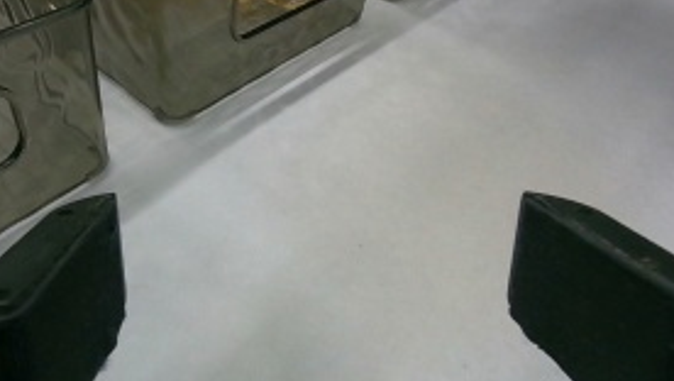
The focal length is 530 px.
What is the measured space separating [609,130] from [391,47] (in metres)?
0.124

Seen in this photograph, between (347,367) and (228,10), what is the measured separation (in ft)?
0.471

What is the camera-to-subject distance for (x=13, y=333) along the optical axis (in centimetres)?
5.8

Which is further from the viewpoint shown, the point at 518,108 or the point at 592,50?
the point at 592,50

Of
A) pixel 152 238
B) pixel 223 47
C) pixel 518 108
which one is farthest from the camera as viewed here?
pixel 518 108

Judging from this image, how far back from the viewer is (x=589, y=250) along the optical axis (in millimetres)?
83

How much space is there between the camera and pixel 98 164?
201 millimetres

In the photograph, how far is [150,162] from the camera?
0.707ft

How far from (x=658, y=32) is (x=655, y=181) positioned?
0.167 metres

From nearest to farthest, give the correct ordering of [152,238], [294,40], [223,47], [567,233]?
[567,233]
[152,238]
[223,47]
[294,40]

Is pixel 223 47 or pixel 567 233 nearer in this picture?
pixel 567 233

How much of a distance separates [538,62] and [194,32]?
0.218 m

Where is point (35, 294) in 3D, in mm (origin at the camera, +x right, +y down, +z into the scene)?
(-38, 13, 62)

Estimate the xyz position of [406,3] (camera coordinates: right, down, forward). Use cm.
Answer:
(4.3, -12.0, 34.6)

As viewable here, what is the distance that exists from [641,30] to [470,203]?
23.9 cm

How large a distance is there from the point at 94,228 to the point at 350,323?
123mm

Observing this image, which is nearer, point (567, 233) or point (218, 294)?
point (567, 233)

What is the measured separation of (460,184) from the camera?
247 millimetres

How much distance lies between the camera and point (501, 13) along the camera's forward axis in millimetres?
363

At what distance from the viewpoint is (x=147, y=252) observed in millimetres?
188

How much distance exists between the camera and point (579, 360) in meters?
0.087

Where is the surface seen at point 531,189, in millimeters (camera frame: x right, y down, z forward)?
(88, -1, 254)

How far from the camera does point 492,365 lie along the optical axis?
0.624 ft
